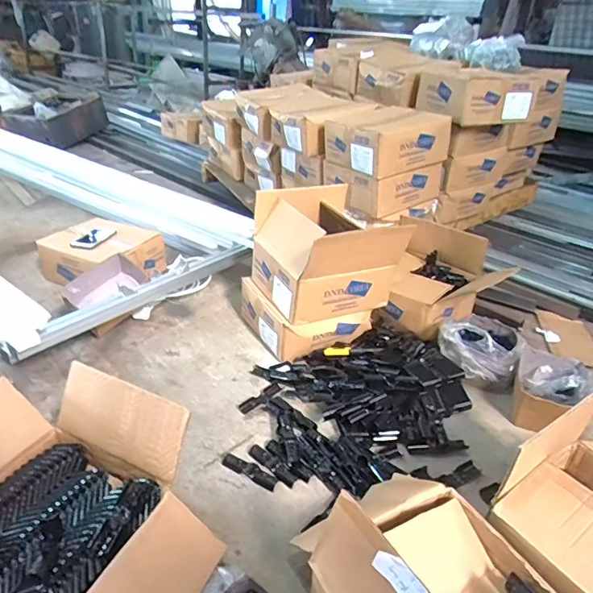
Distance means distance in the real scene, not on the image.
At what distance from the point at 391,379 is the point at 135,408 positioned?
0.608 meters

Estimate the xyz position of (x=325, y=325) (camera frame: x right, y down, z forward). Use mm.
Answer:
(77, 79, 1289)

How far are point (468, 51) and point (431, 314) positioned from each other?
1.125 meters

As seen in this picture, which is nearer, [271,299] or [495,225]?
[271,299]

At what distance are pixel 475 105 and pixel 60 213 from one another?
5.749ft

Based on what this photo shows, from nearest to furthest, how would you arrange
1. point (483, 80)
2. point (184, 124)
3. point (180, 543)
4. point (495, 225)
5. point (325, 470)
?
point (180, 543), point (325, 470), point (483, 80), point (495, 225), point (184, 124)

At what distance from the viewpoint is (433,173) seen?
1568mm

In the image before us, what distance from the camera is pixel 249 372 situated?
1261mm

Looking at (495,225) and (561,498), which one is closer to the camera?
(561,498)

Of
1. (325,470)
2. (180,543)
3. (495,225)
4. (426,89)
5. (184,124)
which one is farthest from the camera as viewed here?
(184,124)

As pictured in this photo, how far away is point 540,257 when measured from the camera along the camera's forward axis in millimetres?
1837

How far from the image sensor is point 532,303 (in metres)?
1.608

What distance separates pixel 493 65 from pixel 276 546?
1.706 metres

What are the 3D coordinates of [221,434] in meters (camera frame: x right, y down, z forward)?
(-0.168, 0.312, 1.081)

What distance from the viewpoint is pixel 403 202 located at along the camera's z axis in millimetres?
1539

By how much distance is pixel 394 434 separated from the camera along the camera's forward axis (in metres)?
1.057

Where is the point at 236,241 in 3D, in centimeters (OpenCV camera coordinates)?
(-20.1, -18.5, 160.2)

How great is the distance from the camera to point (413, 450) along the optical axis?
104.1cm

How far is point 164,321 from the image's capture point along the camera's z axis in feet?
4.726

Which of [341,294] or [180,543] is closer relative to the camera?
[180,543]

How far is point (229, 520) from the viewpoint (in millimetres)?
892

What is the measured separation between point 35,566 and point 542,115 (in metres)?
1.909

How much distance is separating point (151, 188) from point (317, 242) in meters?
1.186
